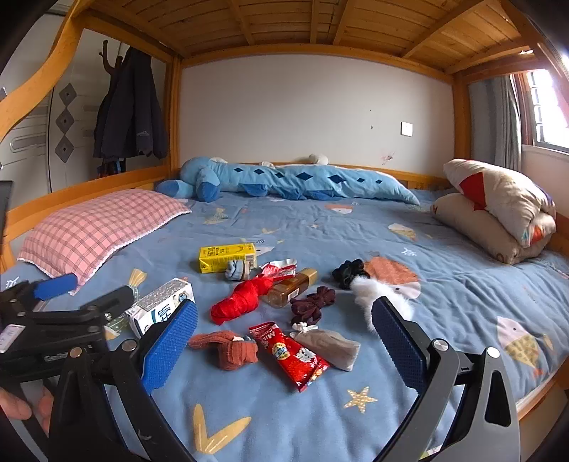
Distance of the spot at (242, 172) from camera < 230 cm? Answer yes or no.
Yes.
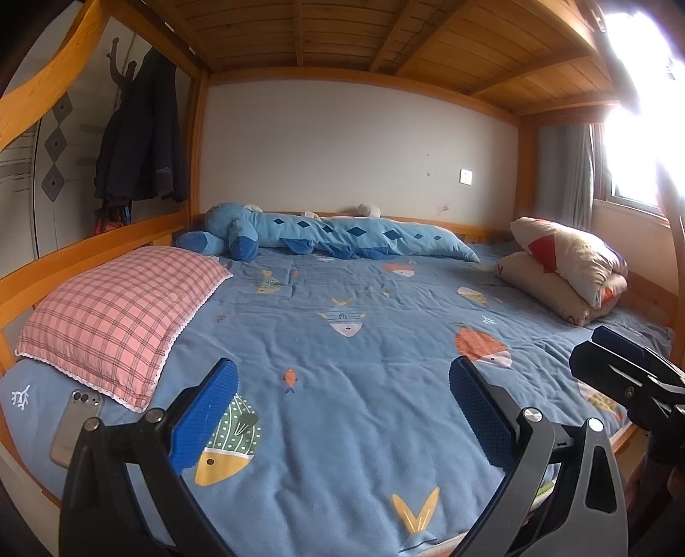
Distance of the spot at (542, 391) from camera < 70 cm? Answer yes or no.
Yes.
